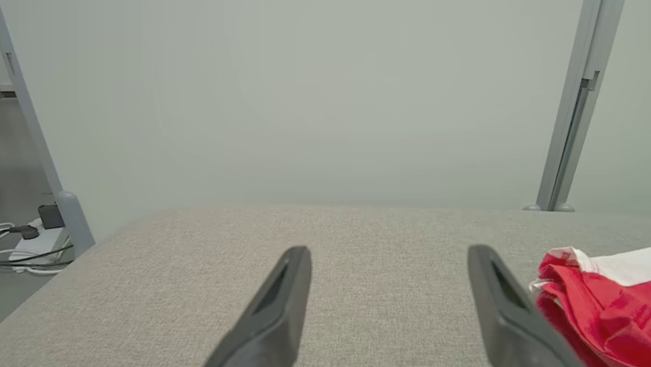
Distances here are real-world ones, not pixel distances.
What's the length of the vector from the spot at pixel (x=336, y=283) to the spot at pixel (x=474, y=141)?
Approx. 50.2 centimeters
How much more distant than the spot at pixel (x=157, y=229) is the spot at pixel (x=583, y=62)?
Approx. 16.4 centimeters
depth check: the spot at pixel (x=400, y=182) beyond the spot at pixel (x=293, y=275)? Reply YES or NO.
YES
